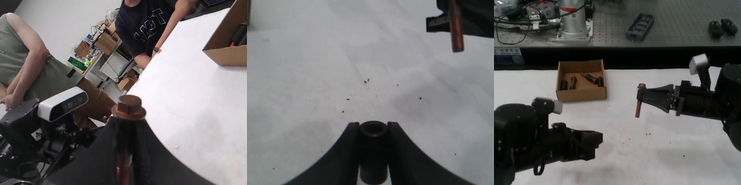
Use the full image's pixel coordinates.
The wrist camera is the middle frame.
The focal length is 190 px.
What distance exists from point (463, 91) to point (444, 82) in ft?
0.155

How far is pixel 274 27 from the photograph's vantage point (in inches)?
10.24

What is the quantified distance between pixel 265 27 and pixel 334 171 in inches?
9.76

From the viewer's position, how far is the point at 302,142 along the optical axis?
188 millimetres

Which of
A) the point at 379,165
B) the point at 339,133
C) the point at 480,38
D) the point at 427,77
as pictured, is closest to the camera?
the point at 379,165

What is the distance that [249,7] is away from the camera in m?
0.246

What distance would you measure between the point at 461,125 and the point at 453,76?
122 mm

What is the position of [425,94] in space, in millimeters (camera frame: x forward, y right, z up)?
(326, 93, -17)

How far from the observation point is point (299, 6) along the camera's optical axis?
0.311 m

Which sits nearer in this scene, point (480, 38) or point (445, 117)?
point (445, 117)

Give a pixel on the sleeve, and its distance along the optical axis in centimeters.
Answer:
(372, 153), 10.1 centimeters

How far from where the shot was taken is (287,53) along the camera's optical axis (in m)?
0.245

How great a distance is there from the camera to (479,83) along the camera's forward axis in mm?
441

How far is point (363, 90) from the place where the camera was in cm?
26.7

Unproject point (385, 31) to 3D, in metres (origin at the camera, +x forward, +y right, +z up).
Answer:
(0.390, 0.030, 0.108)

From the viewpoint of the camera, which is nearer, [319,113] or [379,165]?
[379,165]

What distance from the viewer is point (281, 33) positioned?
259mm

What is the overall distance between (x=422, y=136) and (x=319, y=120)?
0.470 ft
